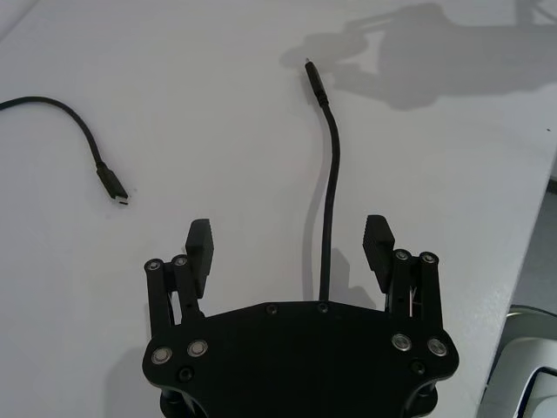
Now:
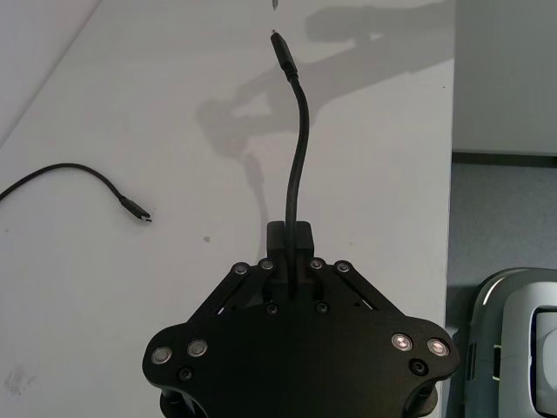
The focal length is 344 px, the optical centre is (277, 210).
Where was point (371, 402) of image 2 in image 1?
on the gripper
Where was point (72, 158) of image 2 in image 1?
[56, 94]
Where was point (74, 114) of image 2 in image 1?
[74, 34]
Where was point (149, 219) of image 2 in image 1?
[125, 201]
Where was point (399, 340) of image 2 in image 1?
on the gripper
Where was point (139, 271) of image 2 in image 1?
[97, 270]
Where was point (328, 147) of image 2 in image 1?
[375, 156]
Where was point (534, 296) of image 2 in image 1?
[552, 348]
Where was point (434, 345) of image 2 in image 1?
on the gripper
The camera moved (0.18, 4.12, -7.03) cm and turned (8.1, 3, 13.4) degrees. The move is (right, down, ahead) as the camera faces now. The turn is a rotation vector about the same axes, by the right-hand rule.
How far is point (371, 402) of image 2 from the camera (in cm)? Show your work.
Match in image 1: it moves with the camera, so can't triangulate
Depth ≈ 8.7 cm
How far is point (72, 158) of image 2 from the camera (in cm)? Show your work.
Match in image 1: (56, 94)
Lens distortion: small
With the camera's turn undone = (56, 94) rotated by (-8.1, -3, -13.4) degrees = (20, 198)
Shift in x = 20 - 72 = -52 px
Pixels from centre = 20 - 277 = -257 px
Depth = (focal length × move right - pixels from centre × move ahead) / shift = (344 × 0.18 - (-257) × (-7.03)) / (-52) = (61.92 - 1806.71) / (-52) = -1744.79 / (-52) = 33.6 cm
